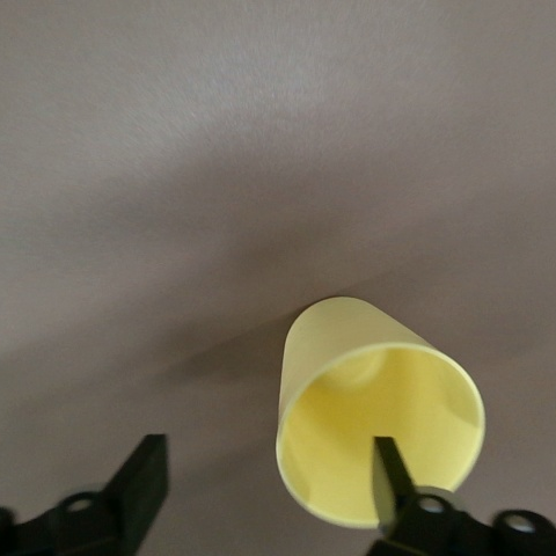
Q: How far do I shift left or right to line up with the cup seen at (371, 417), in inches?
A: right: 1.8 inches
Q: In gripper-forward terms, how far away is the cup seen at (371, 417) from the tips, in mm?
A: 57 millimeters
